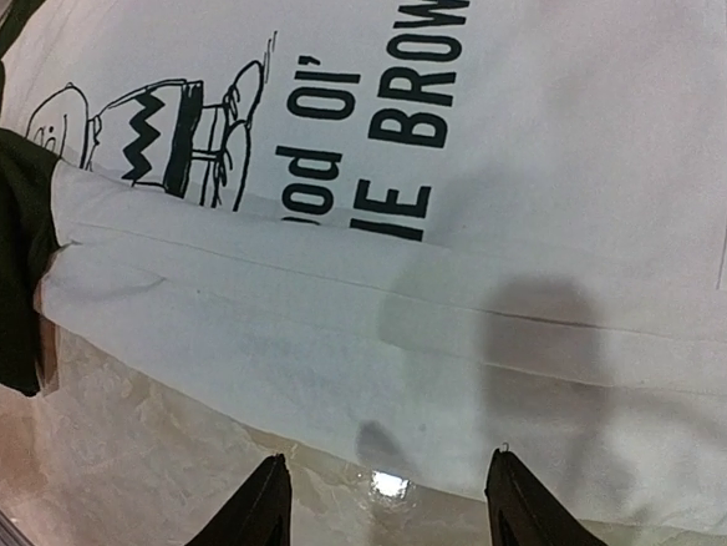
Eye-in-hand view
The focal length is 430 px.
(1) Determine if the white cloth at (579, 314) sits right or left of the black cloth at (21, 243) in the picture.
Solution: right
(2) Looking at this image, if the gripper moves 9.4cm forward, will the fingertips stop short of the black cloth at (21, 243)? Answer yes or no.
Solution: yes
